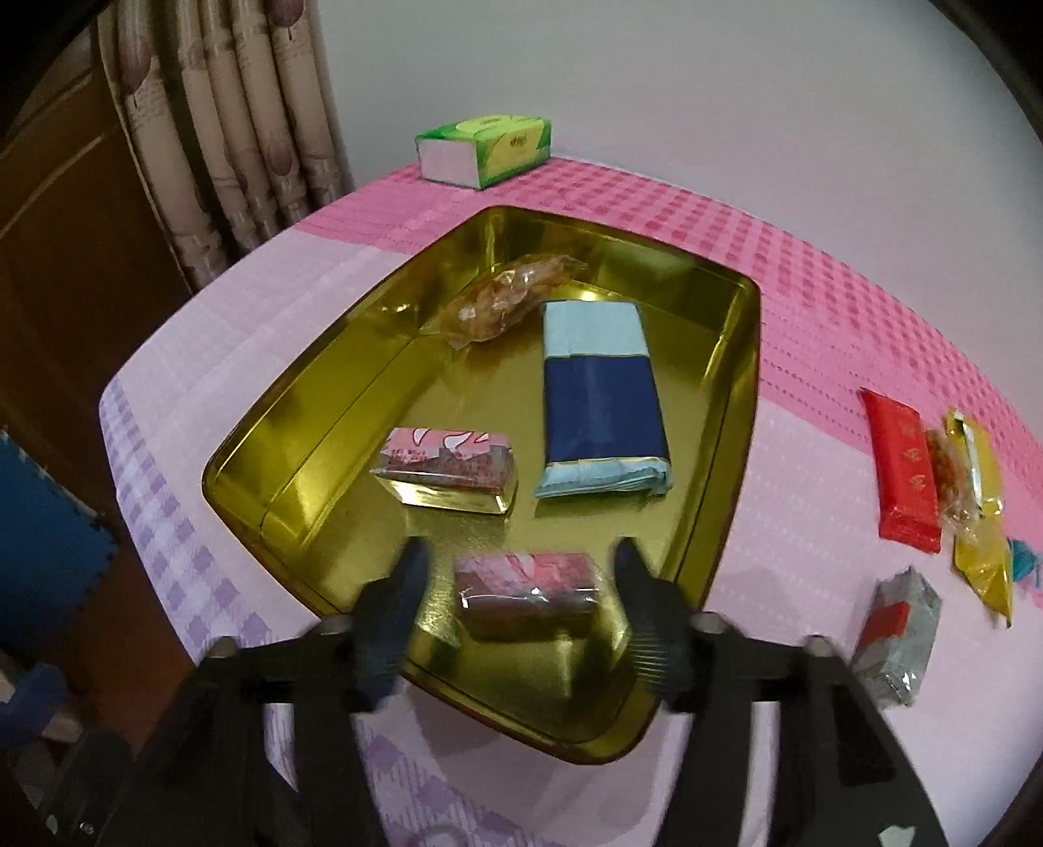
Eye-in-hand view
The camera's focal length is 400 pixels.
**Question:** With fingers that open to 2.2 centimetres, is the blue bar narrow enough for the gripper to close around it? Return a boolean.
**Answer:** false

**Question:** Look at the pink-wrapped snack. Is the green tissue box seen at (486, 150) closer to the camera than that, or farther?
**Answer:** farther

**Question:** Look at the blue bar. Is the green tissue box seen at (486, 150) farther from the camera than that, or closer?
**Answer:** farther

**Question:** Is the green tissue box seen at (486, 150) down or up from the blue bar, going by the image?
**Answer:** up

